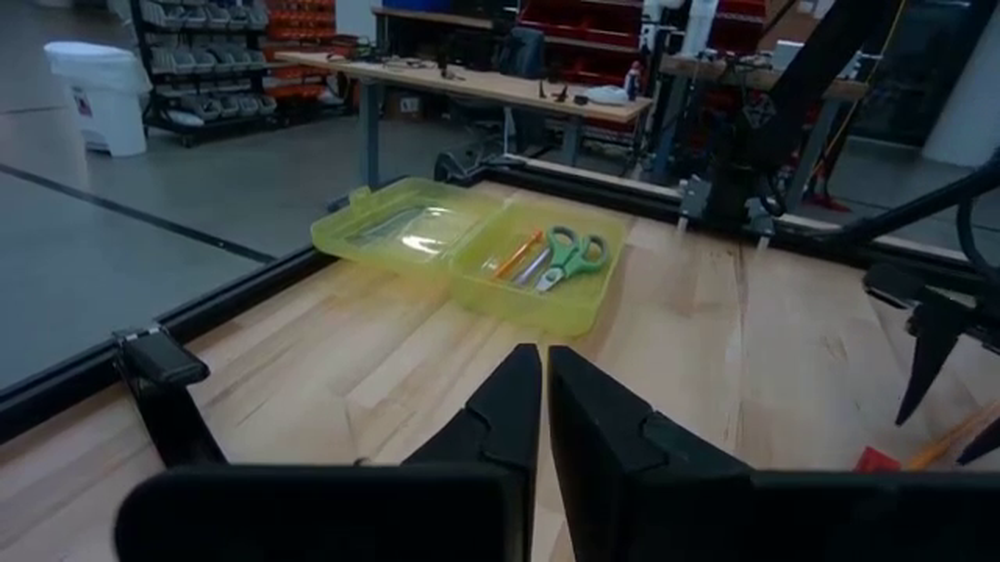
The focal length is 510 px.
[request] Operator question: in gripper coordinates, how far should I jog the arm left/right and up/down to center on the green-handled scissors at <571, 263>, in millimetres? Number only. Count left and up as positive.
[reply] (-59, -103)
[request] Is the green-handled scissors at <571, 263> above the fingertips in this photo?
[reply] yep
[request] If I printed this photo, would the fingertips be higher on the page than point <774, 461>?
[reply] yep
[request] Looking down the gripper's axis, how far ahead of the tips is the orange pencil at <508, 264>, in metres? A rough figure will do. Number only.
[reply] 0.40
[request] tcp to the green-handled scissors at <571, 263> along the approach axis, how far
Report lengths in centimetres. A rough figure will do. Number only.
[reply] 41
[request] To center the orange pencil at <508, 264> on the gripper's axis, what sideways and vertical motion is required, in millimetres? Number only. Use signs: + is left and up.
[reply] (6, -103)
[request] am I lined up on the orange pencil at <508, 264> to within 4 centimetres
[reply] nope
